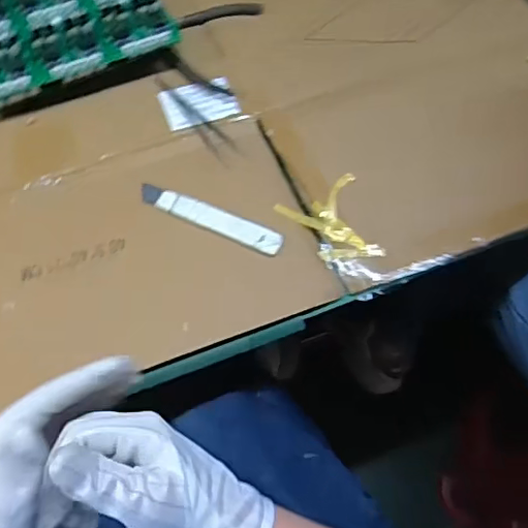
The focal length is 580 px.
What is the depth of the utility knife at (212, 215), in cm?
52.4
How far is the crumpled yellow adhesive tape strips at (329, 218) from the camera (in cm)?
52.0
